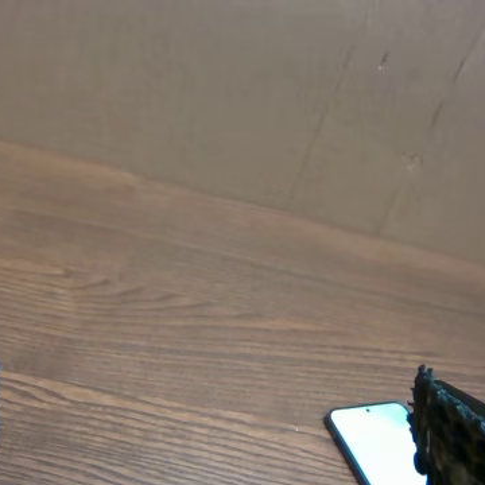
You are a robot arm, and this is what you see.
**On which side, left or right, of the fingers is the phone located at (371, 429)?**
Right

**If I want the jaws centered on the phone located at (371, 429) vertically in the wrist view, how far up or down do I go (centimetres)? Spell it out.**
Nineteen centimetres down

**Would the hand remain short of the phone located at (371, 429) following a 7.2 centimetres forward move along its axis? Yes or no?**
Yes

